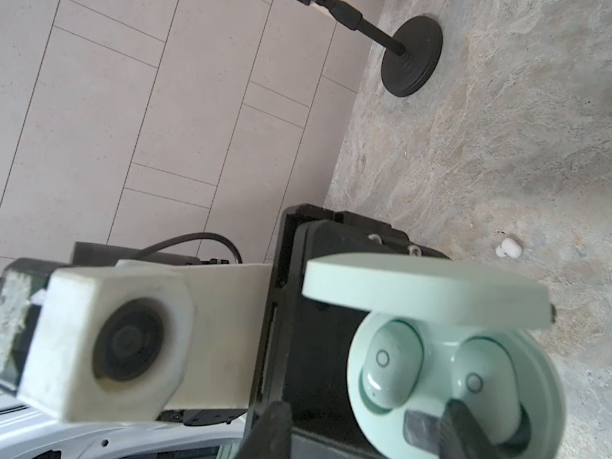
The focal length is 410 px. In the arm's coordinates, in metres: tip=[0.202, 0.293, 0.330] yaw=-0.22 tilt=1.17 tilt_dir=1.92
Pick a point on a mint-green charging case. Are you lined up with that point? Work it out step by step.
Mint-green charging case: at (547, 397)
Going straight down, the gripper lands at: (374, 417)
Gap right in the picture ≈ 0.033 m
Gap up in the picture ≈ 0.005 m
Picture right, in the arm's axes = (cos(yaw), sin(yaw)) = (cos(-0.22), sin(-0.22)) = (0.976, -0.218)
Picture up, in the arm's axes = (-sin(yaw), cos(yaw)) = (0.218, 0.976)
Move = gap right × picture right + gap up × picture up = 0.033 × (0.976, -0.218) + 0.005 × (0.218, 0.976) = (0.033, -0.002) m
Goal = tip + move = (0.202, 0.293) + (0.033, -0.002) = (0.235, 0.291) m
Length of the move = √(0.033² + (-0.002)²) = 0.033 m
Lined up (within 0.02 m)? 0.033 ≥ 0.02, so no
